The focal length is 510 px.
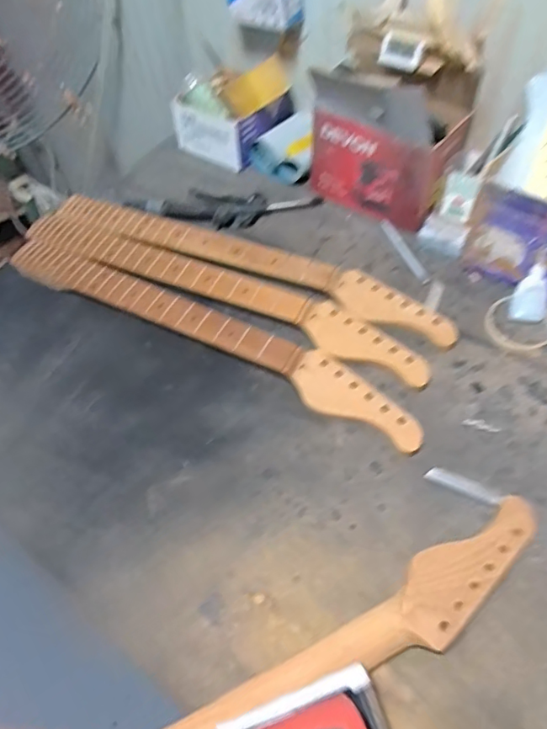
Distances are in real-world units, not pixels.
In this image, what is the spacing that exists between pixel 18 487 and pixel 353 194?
0.63 meters

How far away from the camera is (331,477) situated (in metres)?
0.59

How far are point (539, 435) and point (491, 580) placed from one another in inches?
7.23

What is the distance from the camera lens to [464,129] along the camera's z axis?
737mm

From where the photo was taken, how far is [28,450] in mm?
631

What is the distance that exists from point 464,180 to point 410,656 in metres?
0.60

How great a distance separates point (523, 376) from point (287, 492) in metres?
0.33

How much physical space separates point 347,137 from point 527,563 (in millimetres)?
600

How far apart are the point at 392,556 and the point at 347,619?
3.13 inches

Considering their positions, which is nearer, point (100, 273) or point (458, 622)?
point (458, 622)

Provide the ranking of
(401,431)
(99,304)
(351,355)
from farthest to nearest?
(99,304) → (351,355) → (401,431)

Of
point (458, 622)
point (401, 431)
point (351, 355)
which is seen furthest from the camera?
point (351, 355)

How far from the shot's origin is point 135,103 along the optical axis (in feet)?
4.33

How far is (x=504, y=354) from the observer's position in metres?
0.66

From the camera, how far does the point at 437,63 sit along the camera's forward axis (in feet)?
2.26

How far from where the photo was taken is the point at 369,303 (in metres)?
0.70

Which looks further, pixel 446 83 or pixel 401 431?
pixel 446 83

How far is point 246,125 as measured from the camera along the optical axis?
855 millimetres

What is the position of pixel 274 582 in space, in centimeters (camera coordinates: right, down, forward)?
(0.1, 22.5, 52.9)

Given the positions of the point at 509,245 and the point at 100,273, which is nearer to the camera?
the point at 509,245

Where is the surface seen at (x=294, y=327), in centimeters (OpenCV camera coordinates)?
(2.9, -4.9, 68.7)

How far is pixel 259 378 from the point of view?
66.1cm

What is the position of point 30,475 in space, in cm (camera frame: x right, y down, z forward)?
(-29.0, 13.2, 61.2)
